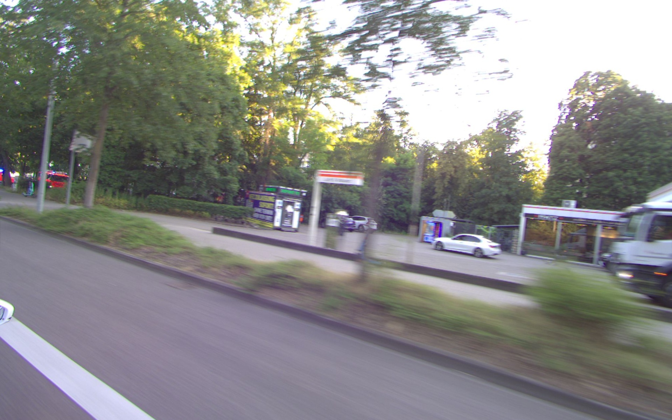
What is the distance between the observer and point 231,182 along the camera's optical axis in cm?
2768

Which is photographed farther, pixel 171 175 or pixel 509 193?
pixel 509 193

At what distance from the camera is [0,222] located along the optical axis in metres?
11.7

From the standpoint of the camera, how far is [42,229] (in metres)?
10.3

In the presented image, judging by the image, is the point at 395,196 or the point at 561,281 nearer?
the point at 561,281

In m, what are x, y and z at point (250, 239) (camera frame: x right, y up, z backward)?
(-3.52, -0.79, -13.89)

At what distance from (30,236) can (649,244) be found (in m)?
18.1

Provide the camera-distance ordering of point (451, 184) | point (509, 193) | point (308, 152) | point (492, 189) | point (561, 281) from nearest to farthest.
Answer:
point (561, 281)
point (308, 152)
point (509, 193)
point (492, 189)
point (451, 184)

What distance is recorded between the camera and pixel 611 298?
437cm

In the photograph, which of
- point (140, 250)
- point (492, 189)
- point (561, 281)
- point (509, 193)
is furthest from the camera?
point (492, 189)

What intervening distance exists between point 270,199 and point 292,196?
1.84 meters

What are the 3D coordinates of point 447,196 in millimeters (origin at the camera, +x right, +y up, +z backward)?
(15402, 3138, -48367)

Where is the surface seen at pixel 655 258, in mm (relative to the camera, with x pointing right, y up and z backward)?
(9514, -1121, -10328)

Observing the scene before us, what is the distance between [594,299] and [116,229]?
1073 cm

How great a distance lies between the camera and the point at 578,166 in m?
39.2

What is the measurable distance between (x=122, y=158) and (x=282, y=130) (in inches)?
913

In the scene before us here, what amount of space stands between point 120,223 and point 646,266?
15.9 m

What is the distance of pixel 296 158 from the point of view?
37.3 m

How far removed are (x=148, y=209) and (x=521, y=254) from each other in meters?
29.9

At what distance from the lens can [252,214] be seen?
2680 centimetres

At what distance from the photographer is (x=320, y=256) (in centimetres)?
1182

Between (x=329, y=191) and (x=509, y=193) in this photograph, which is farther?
(x=509, y=193)

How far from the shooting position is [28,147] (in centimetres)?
2989
